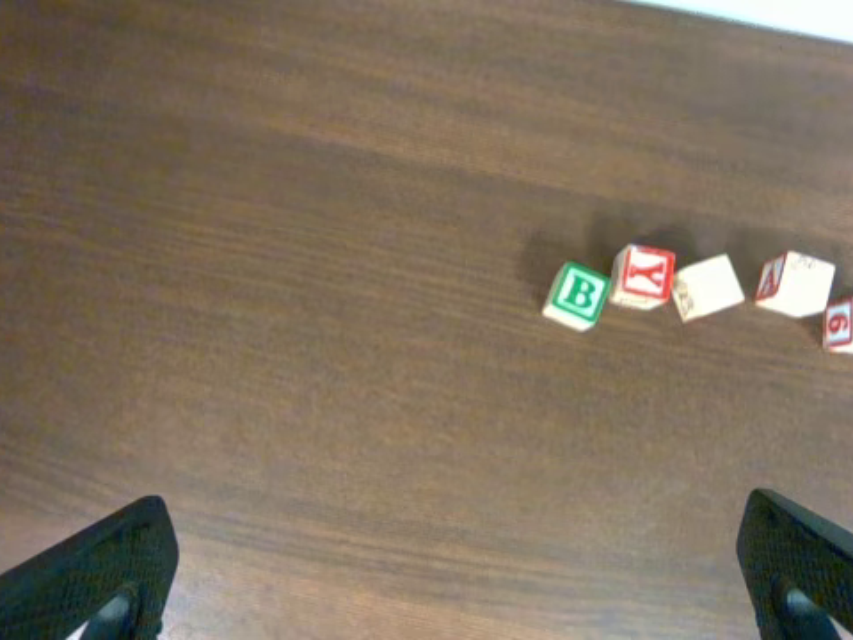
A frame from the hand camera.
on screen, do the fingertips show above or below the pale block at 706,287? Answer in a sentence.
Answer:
The fingertips appear below the pale block at 706,287 in the shot.
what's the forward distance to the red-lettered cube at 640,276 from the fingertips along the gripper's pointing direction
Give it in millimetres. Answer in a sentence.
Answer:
The approach depth from the fingertips to the red-lettered cube at 640,276 is about 257 mm.
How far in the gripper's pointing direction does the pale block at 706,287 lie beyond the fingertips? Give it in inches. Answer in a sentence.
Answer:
Counting only the direction the gripper points, the pale block at 706,287 is ahead of the jaw tips by 10.0 in.
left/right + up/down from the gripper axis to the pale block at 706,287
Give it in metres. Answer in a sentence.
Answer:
Aligning the claw with the pale block at 706,287 in the gripper's frame takes 0.149 m right and 0.063 m down.
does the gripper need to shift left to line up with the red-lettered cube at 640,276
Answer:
No.
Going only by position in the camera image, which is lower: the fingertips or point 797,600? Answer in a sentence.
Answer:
Point 797,600 is lower in the camera image.
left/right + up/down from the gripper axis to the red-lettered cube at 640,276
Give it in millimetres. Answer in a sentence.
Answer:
The in-plane displacement from the gripper axis to the red-lettered cube at 640,276 amounts to 109 mm right and 58 mm down.
